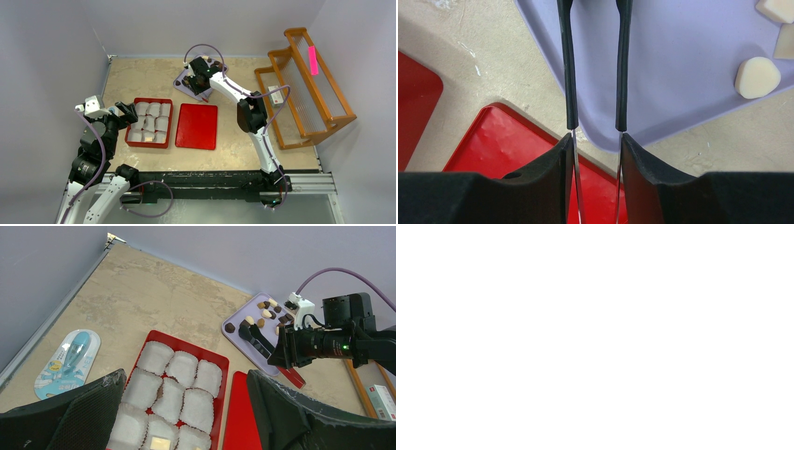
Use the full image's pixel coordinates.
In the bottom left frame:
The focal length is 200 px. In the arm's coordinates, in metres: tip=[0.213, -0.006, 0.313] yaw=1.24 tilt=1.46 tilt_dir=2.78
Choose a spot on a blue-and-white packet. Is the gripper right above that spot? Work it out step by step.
Blue-and-white packet: at (68, 362)
Spot straight below the gripper: (145, 438)
Gap right in the image ≈ -0.171 m
Gap up in the image ≈ 0.126 m
Image right, in the arm's axes = (cos(yaw), sin(yaw)) = (cos(1.24), sin(1.24)) = (0.325, 0.946)
Image up, in the arm's axes = (-sin(yaw), cos(yaw)) = (-0.946, 0.325)
Move = gap right · image right + gap up · image up = -0.171 · (0.325, 0.946) + 0.126 · (-0.946, 0.325) = (-0.175, -0.121) m
Goal = tip + move = (0.213, -0.006) + (-0.175, -0.121) = (0.038, -0.127) m
Length of the move = √((-0.175)² + (-0.121)²) = 0.213 m
Lined up (within 0.02 m)? 0.213 ≥ 0.02, so no
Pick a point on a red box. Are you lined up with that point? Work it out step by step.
Red box: at (224, 362)
Spot straight below the gripper: (145, 438)
Gap right in the image ≈ 0.156 m
Gap up in the image ≈ 0.174 m
Image right, in the arm's axes = (cos(yaw), sin(yaw)) = (cos(1.24), sin(1.24)) = (0.325, 0.946)
Image up, in the arm's axes = (-sin(yaw), cos(yaw)) = (-0.946, 0.325)
Move = gap right · image right + gap up · image up = 0.156 · (0.325, 0.946) + 0.174 · (-0.946, 0.325) = (-0.114, 0.204) m
Goal = tip + move = (0.213, -0.006) + (-0.114, 0.204) = (0.099, 0.198) m
Length of the move = √((-0.114)² + 0.204²) = 0.234 m
Lined up (within 0.02 m)? 0.234 ≥ 0.02, so no
